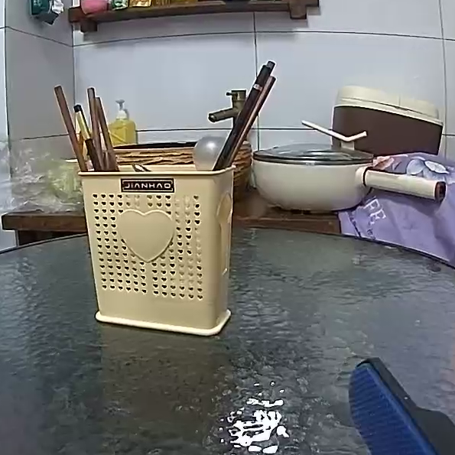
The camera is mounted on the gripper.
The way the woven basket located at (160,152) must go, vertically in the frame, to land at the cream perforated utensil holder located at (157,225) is down.
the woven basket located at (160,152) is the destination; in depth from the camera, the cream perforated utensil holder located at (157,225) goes farther
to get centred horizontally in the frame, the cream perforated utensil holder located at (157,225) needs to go right.
